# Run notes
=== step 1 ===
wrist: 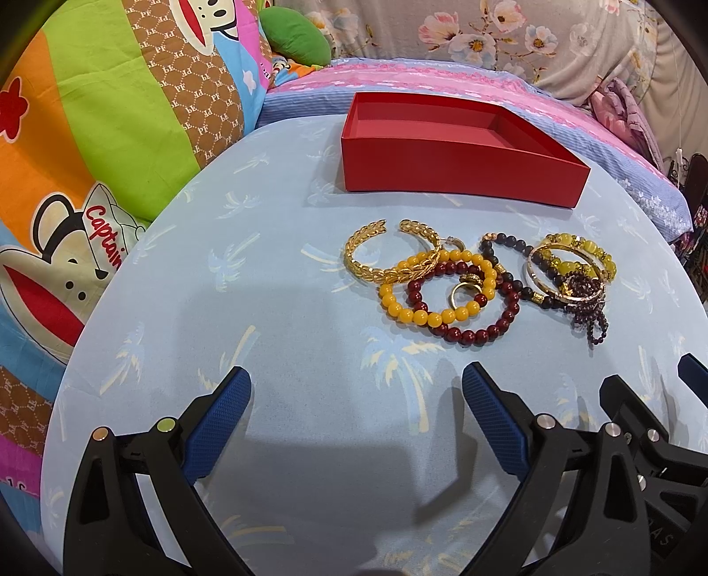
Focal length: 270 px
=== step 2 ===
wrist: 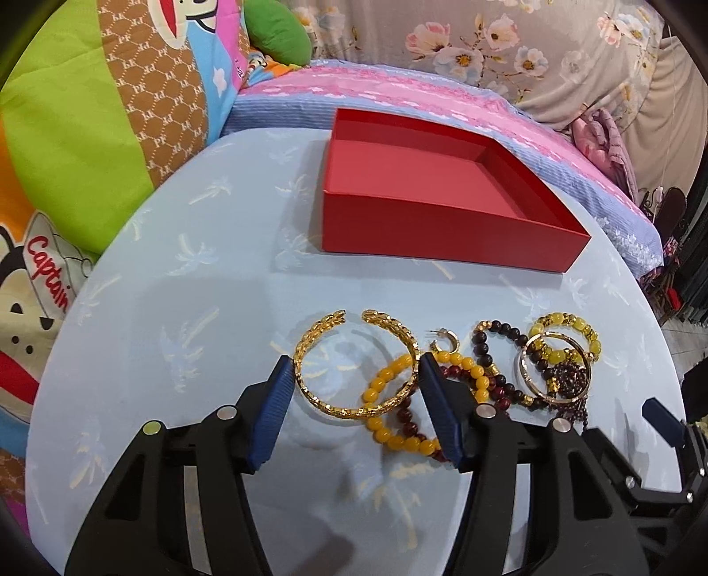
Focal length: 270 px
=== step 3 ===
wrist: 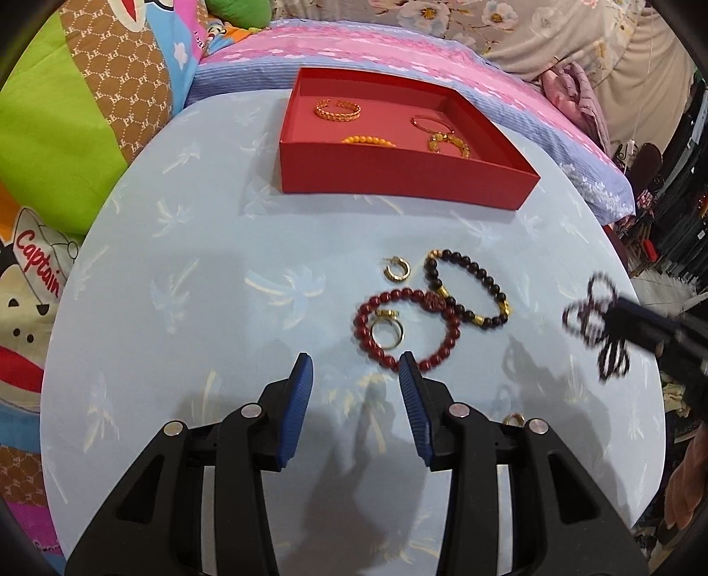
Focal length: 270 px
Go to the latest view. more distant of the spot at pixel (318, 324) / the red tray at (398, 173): The red tray at (398, 173)
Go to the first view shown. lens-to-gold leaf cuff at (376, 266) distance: 165 mm
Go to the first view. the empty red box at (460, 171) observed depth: 199 mm
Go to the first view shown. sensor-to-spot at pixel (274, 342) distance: 135 mm
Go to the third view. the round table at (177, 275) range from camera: 158 mm
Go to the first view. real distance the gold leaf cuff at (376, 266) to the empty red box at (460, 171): 117 mm
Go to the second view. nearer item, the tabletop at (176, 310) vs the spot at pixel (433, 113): The tabletop at (176, 310)
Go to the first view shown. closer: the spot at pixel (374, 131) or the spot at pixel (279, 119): The spot at pixel (374, 131)
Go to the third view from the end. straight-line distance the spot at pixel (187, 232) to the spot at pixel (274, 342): 144 mm
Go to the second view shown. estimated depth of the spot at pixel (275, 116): 390 mm
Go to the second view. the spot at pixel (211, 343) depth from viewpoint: 137 mm
